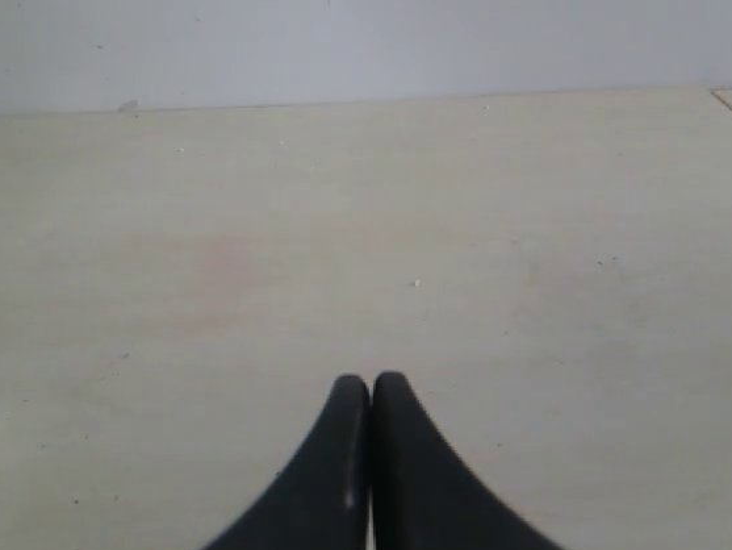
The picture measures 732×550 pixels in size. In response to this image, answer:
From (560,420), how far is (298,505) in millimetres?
281

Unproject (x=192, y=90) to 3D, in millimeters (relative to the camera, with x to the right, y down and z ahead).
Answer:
(-176, -187, 652)

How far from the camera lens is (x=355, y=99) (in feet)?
2.164

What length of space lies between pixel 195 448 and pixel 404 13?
451mm

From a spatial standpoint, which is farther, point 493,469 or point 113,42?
point 113,42

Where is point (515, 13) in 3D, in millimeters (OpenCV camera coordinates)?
(143, -249, 609)

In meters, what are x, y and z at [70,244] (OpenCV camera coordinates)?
(-0.215, -0.023, 0.475)

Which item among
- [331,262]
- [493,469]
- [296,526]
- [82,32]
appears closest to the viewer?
[296,526]

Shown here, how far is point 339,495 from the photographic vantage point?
0.079 meters

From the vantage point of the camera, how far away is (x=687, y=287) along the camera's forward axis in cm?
41.0

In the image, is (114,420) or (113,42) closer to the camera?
(114,420)

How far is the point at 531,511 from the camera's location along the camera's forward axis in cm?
29.3

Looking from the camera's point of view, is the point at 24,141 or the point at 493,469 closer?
the point at 493,469

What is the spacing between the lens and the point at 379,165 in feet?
1.816

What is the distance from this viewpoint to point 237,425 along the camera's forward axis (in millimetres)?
337

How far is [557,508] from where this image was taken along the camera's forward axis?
29.4 centimetres

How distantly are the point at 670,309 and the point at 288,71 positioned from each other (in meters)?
0.423

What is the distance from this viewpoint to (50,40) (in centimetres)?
61.9

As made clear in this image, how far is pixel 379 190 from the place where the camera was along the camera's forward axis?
0.520 metres

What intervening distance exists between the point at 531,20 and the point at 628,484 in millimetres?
462

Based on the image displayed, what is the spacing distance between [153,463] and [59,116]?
0.472 metres

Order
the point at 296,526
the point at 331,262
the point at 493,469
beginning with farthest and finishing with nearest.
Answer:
the point at 331,262, the point at 493,469, the point at 296,526

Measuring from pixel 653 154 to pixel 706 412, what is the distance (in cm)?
28.5
